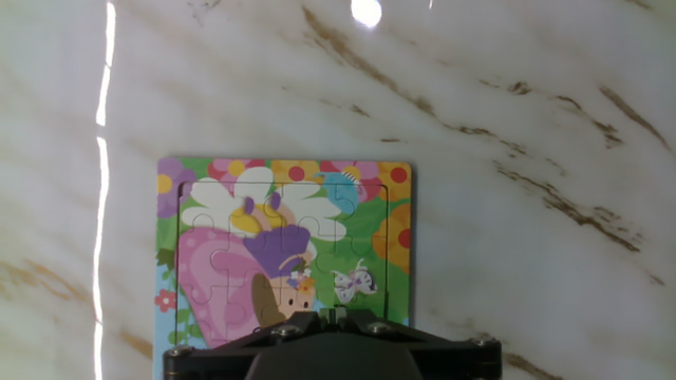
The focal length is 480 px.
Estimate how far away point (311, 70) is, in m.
0.28
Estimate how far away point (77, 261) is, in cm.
29.0
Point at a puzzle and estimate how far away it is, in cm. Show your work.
Location: (285, 231)
Edges: (157, 253), (408, 257)
Size in the image = √((408 - 157)² + (257 - 253)²) = 251 px
Actual size ≈ 14.7 cm
Distance = focal length · actual size / size in the image = 480 · 14.7 / 251 = 28.1 cm
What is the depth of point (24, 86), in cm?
29.1
